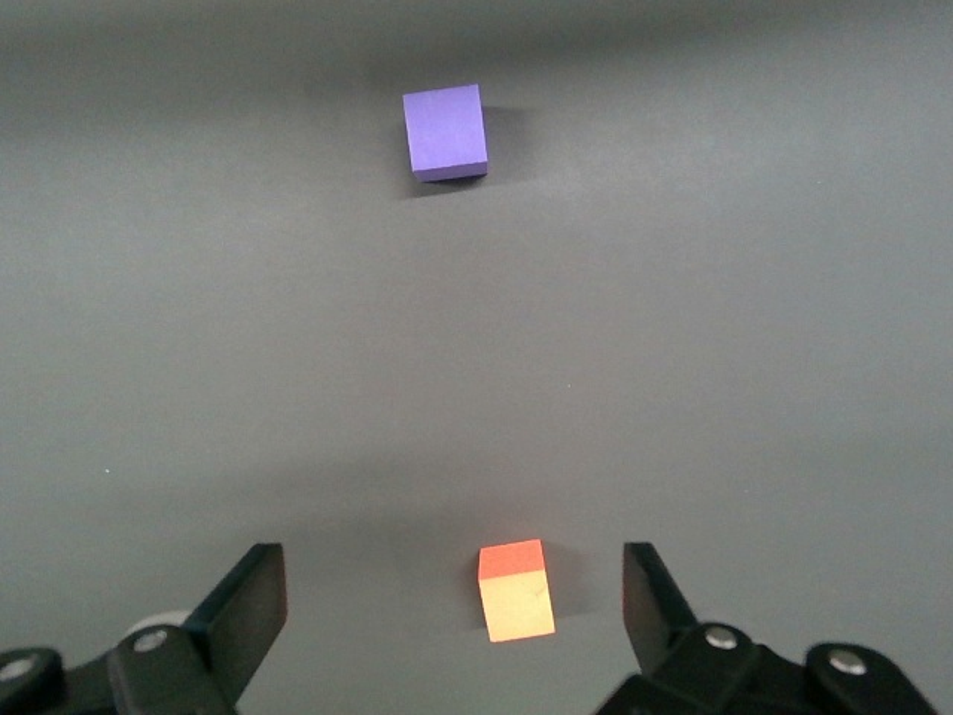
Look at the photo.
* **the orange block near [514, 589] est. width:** 61 mm
